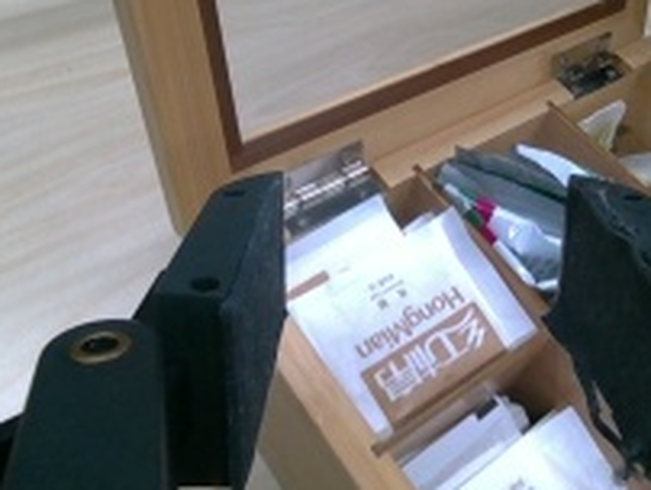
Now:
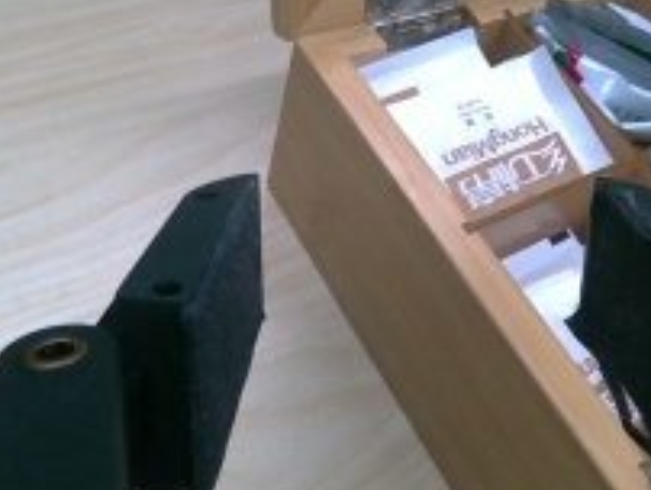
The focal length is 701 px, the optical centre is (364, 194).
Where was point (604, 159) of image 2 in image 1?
[524, 324]
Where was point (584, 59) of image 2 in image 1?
[498, 211]
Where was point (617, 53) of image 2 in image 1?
[530, 200]
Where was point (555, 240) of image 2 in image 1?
[482, 412]
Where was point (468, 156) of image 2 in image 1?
[383, 344]
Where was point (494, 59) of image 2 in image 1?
[409, 216]
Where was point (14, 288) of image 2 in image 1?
out of view
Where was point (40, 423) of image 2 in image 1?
on the gripper
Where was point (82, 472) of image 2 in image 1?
on the gripper
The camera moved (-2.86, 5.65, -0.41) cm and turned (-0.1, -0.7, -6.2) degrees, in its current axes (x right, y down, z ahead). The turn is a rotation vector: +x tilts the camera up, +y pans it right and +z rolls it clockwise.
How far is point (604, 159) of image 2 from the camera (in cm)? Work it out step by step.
Match in image 1: (524, 324)
Lens distortion: small
Without the rotation = (524, 324) rotated by (0.1, 0.7, 6.2) degrees = (518, 340)
Parallax in y = 340 − 159 = 181 px
Pixels from centre = 340 − 194 = 146 px
Depth = (focal length × move down − pixels from centre × move ahead) / parallax = (701 × 5.65 − 146 × (-0.41)) / 181 = (3960.65 − (-59.86)) / 181 = 4020.51 / 181 = 22.2 cm
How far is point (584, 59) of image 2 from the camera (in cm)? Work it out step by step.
Match in image 1: (498, 211)
Lens distortion: small
Without the rotation = (498, 211) rotated by (0.1, 0.7, 6.2) degrees = (504, 225)
Parallax in y = 225 − 59 = 166 px
Pixels from centre = 225 − 194 = 31 px
Depth = (focal length × move down − pixels from centre × move ahead) / parallax = (701 × 5.65 − 31 × (-0.41)) / 166 = (3960.65 − (-12.71)) / 166 = 3973.36 / 166 = 23.9 cm
